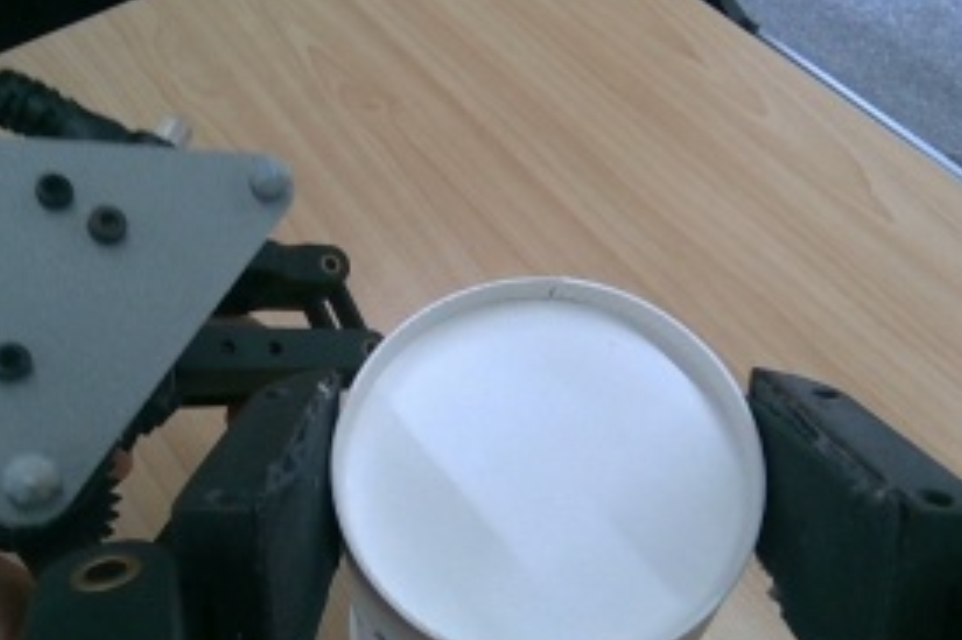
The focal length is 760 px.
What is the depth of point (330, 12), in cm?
44.0
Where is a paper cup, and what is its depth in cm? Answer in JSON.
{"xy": [550, 459], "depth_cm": 8.7}
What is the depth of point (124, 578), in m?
0.065
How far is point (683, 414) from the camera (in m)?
0.090
